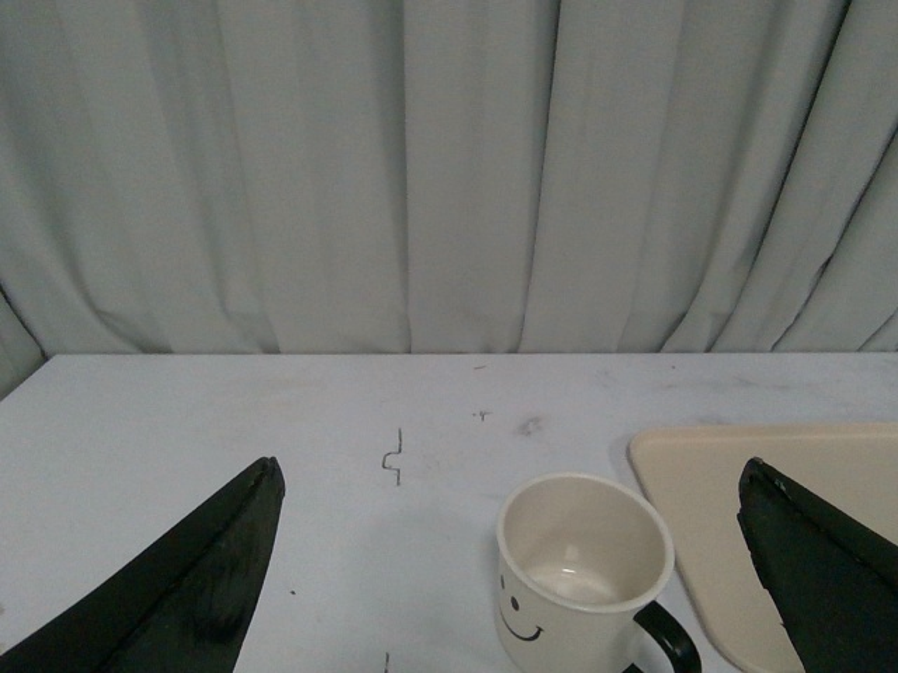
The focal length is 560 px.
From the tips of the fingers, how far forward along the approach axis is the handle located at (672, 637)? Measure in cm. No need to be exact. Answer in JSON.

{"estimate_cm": 8}

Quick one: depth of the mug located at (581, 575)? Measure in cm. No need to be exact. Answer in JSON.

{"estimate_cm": 38}

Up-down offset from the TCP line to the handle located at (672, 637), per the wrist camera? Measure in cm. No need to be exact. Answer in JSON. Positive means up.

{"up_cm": -18}

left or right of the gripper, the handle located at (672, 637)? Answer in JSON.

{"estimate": "right"}

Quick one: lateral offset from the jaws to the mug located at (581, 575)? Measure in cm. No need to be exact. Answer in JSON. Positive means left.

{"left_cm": -8}

